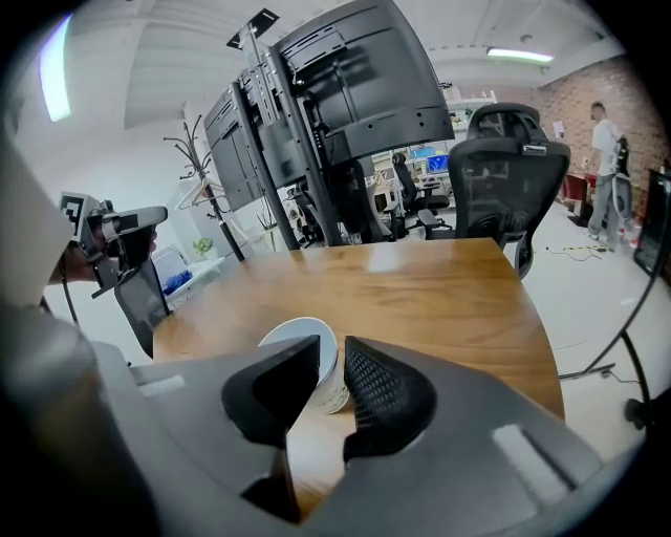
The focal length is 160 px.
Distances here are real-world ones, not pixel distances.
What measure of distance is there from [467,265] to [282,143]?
0.696m

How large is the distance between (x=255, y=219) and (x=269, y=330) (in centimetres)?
199.0

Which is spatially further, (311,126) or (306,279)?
(311,126)

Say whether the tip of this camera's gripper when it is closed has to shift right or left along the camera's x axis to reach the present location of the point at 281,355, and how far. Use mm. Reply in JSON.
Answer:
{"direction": "left", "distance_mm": 22}

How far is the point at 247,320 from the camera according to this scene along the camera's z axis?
0.300m

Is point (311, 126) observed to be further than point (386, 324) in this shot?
Yes

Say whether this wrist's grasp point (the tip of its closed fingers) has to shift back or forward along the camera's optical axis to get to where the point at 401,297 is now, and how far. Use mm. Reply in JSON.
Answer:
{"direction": "forward", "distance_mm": 130}

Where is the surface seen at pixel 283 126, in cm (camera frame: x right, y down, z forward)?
(-19.4, -50.9, 46.5)

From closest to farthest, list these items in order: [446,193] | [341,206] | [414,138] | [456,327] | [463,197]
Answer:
[456,327]
[414,138]
[463,197]
[341,206]
[446,193]

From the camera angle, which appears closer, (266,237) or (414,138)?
(414,138)

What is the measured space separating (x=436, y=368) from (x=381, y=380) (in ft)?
0.091

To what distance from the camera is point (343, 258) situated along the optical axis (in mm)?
417

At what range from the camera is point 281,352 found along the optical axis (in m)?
0.078

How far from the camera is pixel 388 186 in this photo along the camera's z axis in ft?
5.971

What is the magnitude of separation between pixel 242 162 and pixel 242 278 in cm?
59.0

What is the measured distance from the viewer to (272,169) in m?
0.587

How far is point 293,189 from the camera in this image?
2155mm

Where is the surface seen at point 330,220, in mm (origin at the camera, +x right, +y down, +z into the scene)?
(-16, -139, 514)

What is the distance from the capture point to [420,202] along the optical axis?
73.08 inches

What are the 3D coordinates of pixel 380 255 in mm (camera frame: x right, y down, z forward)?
(107, -17, 370)

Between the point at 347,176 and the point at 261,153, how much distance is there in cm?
57.2

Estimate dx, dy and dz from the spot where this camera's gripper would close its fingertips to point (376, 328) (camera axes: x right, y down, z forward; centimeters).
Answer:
(6.4, 3.8, 9.6)

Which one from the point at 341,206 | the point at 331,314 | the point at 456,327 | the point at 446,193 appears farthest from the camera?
the point at 446,193

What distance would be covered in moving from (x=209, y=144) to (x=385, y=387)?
1.286 meters

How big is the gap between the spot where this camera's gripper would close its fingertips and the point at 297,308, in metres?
0.199

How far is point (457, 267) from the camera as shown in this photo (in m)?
0.245

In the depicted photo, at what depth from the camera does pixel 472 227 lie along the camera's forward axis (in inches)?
18.69
